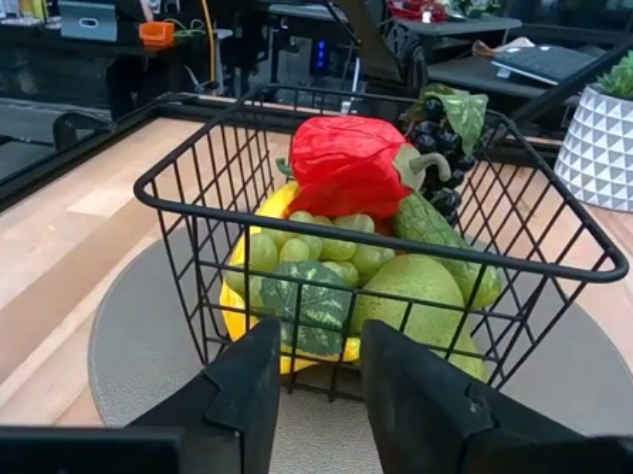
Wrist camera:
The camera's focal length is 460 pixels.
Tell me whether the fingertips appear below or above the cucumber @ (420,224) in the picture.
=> Below.
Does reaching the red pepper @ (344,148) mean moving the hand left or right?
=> Right.
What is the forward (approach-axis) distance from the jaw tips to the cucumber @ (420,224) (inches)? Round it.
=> 9 inches.
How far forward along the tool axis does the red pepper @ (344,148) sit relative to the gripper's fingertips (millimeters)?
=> 214 millimeters.
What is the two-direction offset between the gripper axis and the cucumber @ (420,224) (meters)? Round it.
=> Right: 0.09 meters and down: 0.03 meters.
